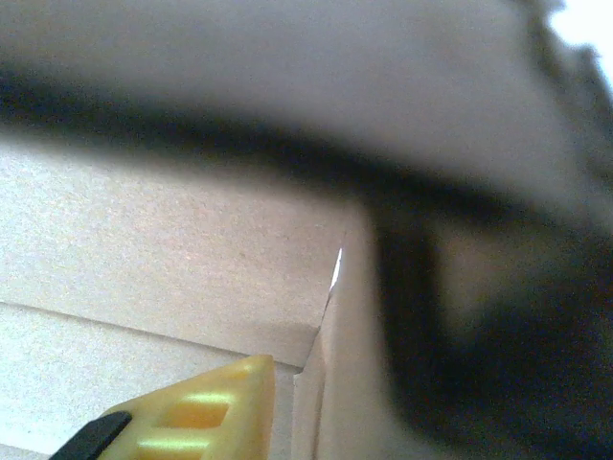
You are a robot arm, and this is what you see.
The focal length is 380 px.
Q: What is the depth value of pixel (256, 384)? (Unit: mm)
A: 74 millimetres from the camera.
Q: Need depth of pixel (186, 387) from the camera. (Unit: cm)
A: It's roughly 7.3 centimetres from the lens.
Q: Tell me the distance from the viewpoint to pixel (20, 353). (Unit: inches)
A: 6.4 inches, roughly.
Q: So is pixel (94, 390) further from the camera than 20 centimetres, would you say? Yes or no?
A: no
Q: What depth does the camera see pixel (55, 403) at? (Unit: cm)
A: 15.1 centimetres, roughly.
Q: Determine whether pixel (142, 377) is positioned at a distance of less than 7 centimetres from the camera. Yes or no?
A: no
